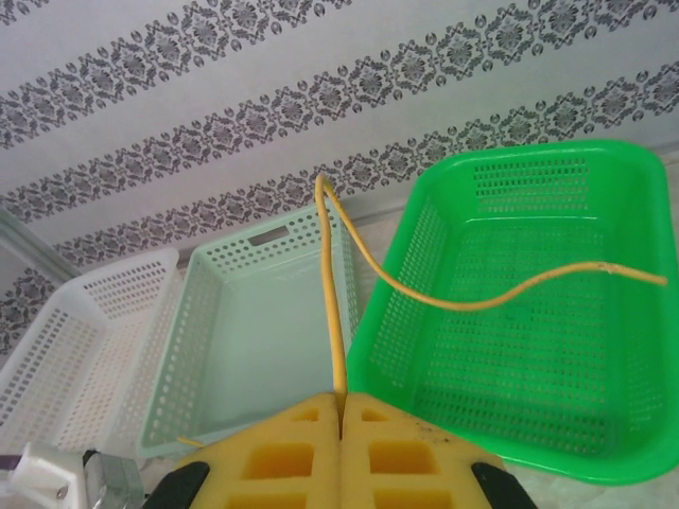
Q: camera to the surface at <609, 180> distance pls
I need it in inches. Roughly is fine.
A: 19
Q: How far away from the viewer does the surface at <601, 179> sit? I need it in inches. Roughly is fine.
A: 19
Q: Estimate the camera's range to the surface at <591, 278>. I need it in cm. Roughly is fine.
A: 46
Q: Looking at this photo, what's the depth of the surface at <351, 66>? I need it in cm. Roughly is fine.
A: 55
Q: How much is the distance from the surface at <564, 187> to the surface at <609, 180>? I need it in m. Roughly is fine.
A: 0.05
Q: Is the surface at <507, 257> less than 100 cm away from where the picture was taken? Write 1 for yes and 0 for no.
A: 1
